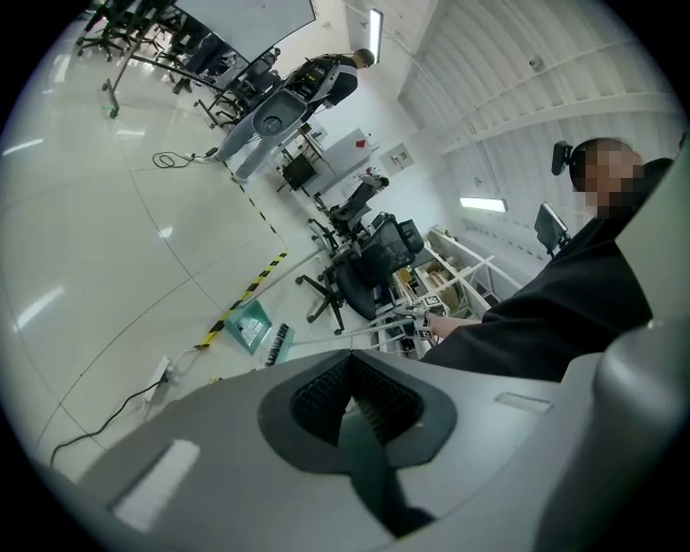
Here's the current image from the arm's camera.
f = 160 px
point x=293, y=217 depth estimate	204cm
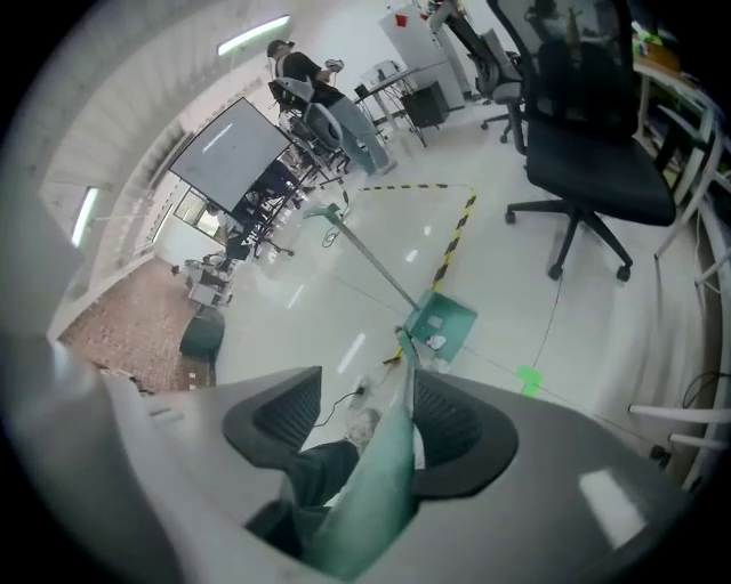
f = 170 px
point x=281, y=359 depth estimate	128cm
